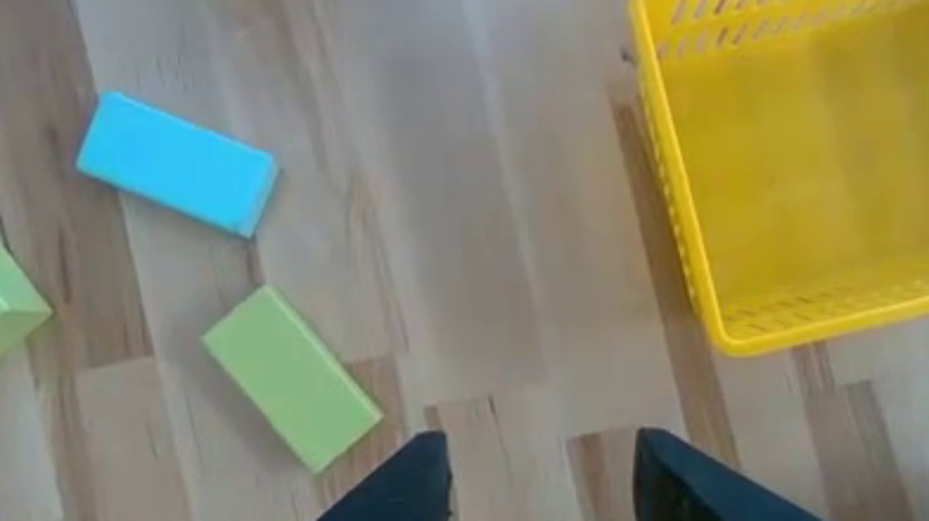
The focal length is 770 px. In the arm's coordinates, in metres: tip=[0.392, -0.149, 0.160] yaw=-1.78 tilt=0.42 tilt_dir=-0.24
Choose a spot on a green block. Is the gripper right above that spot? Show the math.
Green block: at (316, 408)
Where the gripper would land: (501, 413)
Gap right in the image ≈ -0.063 m
Gap up in the image ≈ 0.002 m
Image right, in the arm's axes = (cos(yaw), sin(yaw)) = (cos(-1.78), sin(-1.78)) = (-0.208, -0.978)
Image up, in the arm's axes = (-sin(yaw), cos(yaw)) = (0.978, -0.208)
Move = gap right × image right + gap up × image up = -0.063 × (-0.208, -0.978) + 0.002 × (0.978, -0.208) = (0.015, 0.061) m
New position = tip + move = (0.392, -0.149) + (0.015, 0.061) = (0.407, -0.088) m
Distance to move = √(0.015² + 0.061²) = 0.063 m
Lined up (within 0.02 m)? 0.063 ≥ 0.02, so no
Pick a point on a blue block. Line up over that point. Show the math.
Blue block: at (164, 159)
Where the gripper would land: (501, 413)
Gap right in the image ≈ -0.114 m
Gap up in the image ≈ 0.086 m
Image right, in the arm's axes = (cos(yaw), sin(yaw)) = (cos(-1.78), sin(-1.78)) = (-0.208, -0.978)
Image up, in the arm's axes = (-sin(yaw), cos(yaw)) = (0.978, -0.208)
Move = gap right × image right + gap up × image up = -0.114 × (-0.208, -0.978) + 0.086 × (0.978, -0.208) = (0.108, 0.094) m
New position = tip + move = (0.392, -0.149) + (0.108, 0.094) = (0.500, -0.055) m
Distance to move = √(0.108² + 0.094²) = 0.143 m
Lined up before moving (within 0.02 m)? 0.143 ≥ 0.02, so no
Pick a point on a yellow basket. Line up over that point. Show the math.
Yellow basket: at (913, 93)
Where the gripper would land: (501, 413)
Gap right in the image ≈ 0.150 m
Gap up in the image ≈ 0.117 m
Image right, in the arm's axes = (cos(yaw), sin(yaw)) = (cos(-1.78), sin(-1.78)) = (-0.208, -0.978)
Image up, in the arm's axes = (-sin(yaw), cos(yaw)) = (0.978, -0.208)
Move = gap right × image right + gap up × image up = 0.150 × (-0.208, -0.978) + 0.117 × (0.978, -0.208) = (0.083, -0.171) m
New position = tip + move = (0.392, -0.149) + (0.083, -0.171) = (0.475, -0.320) m
Distance to move = √(0.083² + (-0.171)²) = 0.190 m
Lined up before moving (within 0.02 m)? 0.190 ≥ 0.02, so no
